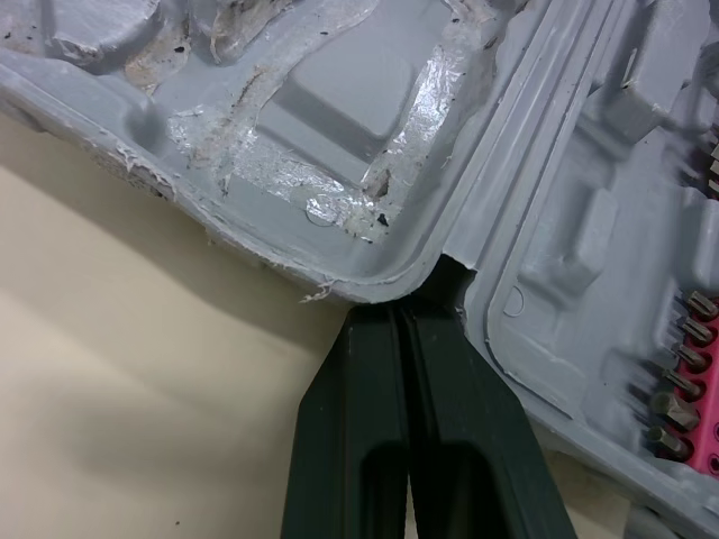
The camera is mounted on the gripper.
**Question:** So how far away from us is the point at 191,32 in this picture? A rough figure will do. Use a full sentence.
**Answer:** The camera is separated from the point at 191,32 by 0.10 m.

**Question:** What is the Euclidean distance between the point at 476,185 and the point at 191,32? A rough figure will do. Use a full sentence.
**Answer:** The actual distance between the point at 476,185 and the point at 191,32 is close to 0.07 m.

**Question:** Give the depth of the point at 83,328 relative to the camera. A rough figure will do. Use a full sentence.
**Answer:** The z-distance from the camera to the point at 83,328 is 0.09 m.

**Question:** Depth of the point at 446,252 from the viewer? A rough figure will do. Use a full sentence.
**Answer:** The range from the camera to the point at 446,252 is 0.08 m.

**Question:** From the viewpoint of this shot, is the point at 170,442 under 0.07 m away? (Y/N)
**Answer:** N

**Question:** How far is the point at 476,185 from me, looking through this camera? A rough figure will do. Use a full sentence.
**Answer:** From the look of it, the point at 476,185 is 0.09 m from the camera.

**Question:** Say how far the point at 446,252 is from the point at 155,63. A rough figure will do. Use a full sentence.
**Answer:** The estimated distance from the point at 155,63 to the point at 446,252 is 0.07 m.

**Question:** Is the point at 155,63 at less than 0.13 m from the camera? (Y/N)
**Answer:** Y

